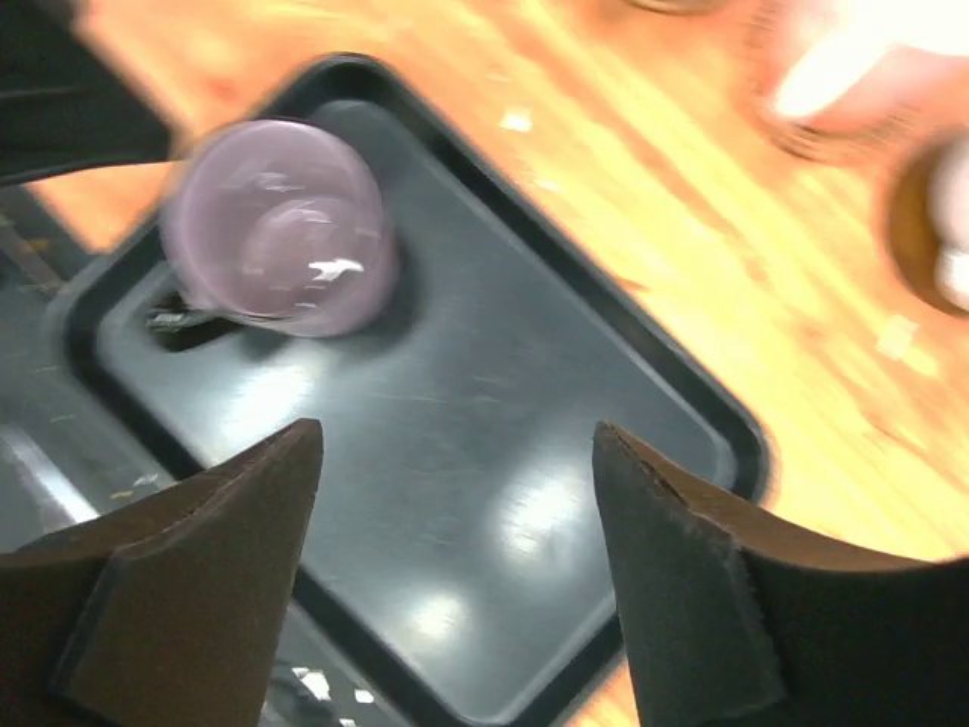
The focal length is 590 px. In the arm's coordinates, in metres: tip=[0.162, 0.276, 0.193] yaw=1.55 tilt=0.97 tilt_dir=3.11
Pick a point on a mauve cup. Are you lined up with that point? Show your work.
Mauve cup: pixel (277, 238)
Where the gripper would land if it went straight down: (461, 427)
Error right in the picture ≈ -0.097 m
Error up in the picture ≈ 0.098 m
Picture right, in the arm's axes = (cos(yaw), sin(yaw)) = (cos(1.55), sin(1.55)) = (0.021, 1.000)
Picture up, in the arm's axes = (-sin(yaw), cos(yaw)) = (-1.000, 0.021)
Move = error right · picture right + error up · picture up = -0.097 · (0.021, 1.000) + 0.098 · (-1.000, 0.021) = (-0.100, -0.095) m
Target = tip + move = (0.162, 0.276) + (-0.100, -0.095) = (0.062, 0.181) m
Length of the move = √((-0.100)² + (-0.095)²) = 0.138 m
Lined up (within 0.02 m)? 0.138 ≥ 0.02, so no
